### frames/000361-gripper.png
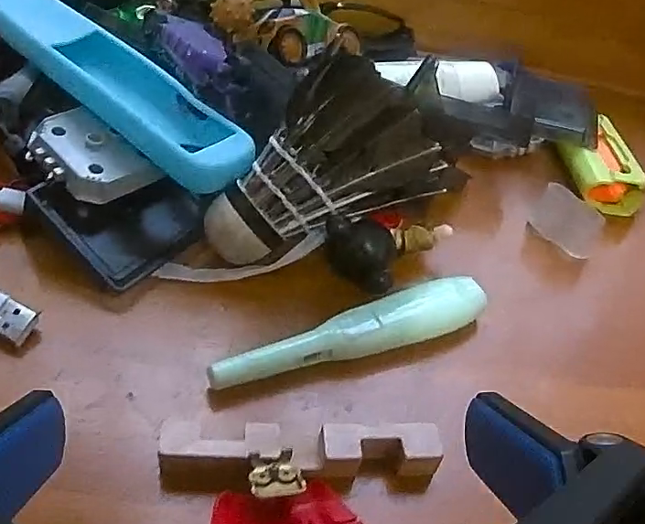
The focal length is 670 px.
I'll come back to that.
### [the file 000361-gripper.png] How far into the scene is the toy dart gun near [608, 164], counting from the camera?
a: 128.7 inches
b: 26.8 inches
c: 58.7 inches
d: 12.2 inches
d: 12.2 inches

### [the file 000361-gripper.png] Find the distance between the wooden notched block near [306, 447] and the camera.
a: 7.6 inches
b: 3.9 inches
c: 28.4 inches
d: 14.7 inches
a: 7.6 inches

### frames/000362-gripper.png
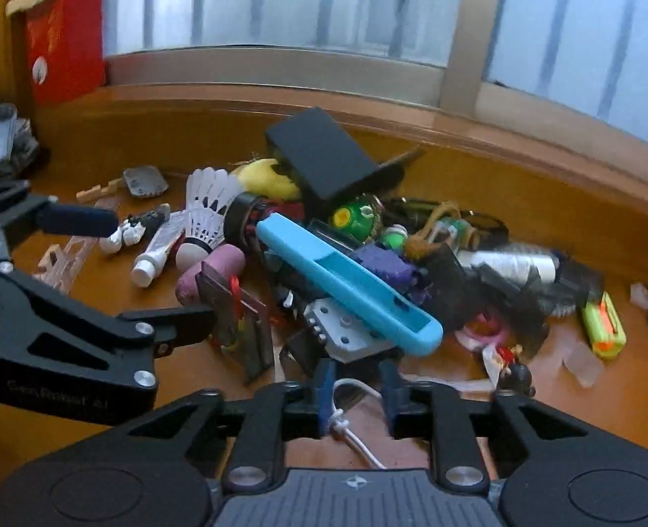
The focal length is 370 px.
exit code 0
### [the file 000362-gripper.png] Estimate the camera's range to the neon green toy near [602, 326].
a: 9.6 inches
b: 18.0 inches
a: 9.6 inches

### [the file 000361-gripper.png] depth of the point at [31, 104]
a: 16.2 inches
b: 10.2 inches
b: 10.2 inches

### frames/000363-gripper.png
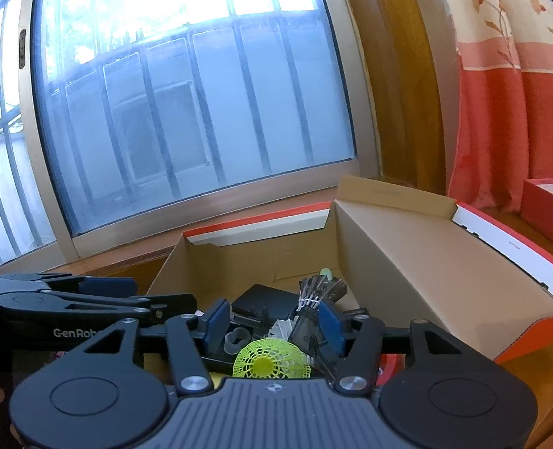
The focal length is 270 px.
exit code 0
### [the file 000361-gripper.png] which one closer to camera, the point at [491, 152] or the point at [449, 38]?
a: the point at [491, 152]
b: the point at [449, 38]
a: the point at [491, 152]

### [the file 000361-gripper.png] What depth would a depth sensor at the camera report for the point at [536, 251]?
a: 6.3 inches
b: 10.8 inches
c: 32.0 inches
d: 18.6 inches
b: 10.8 inches

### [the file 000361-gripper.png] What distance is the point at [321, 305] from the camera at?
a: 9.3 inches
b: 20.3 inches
a: 9.3 inches

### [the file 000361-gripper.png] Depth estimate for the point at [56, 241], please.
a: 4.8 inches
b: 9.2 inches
b: 9.2 inches

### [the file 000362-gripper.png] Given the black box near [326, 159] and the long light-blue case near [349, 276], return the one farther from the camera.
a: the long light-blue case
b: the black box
b: the black box

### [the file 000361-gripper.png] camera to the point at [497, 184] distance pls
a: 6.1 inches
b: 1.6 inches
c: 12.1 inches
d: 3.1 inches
c: 12.1 inches

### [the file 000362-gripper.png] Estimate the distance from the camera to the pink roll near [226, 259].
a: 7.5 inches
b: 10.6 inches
b: 10.6 inches

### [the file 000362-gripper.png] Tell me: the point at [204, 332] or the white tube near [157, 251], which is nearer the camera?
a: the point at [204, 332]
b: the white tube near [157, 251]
a: the point at [204, 332]

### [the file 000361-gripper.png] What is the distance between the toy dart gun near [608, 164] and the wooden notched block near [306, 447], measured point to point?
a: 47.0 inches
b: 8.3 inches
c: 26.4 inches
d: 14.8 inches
b: 8.3 inches

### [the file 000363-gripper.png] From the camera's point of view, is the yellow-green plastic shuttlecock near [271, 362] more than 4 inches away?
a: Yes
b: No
a: Yes

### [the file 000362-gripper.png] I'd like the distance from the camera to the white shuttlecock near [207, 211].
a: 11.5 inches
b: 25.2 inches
a: 11.5 inches

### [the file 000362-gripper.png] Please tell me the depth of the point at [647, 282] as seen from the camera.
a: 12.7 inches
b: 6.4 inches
a: 12.7 inches

